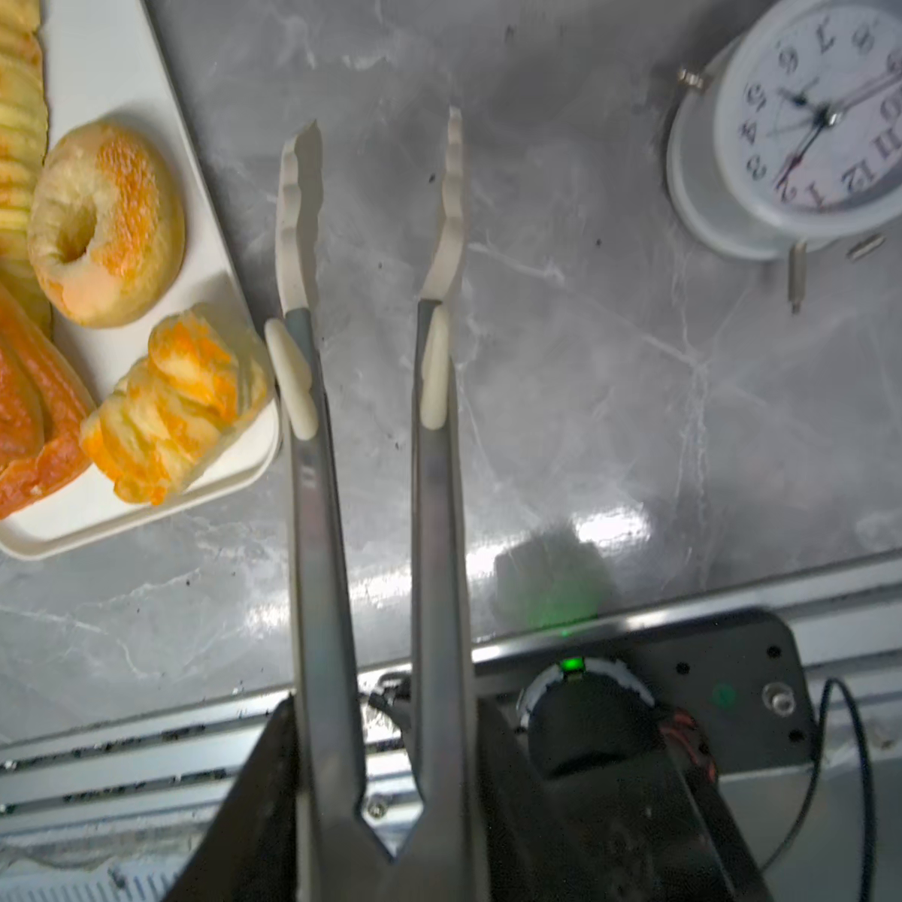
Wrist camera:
**I'm wondering whether the round bun near (107, 217) is less wide than 4 cm.**
no

**How distant is the white tray near (98, 39) from the round bun near (107, 217)? Report lengths in centimeters.**
roughly 10.8 cm

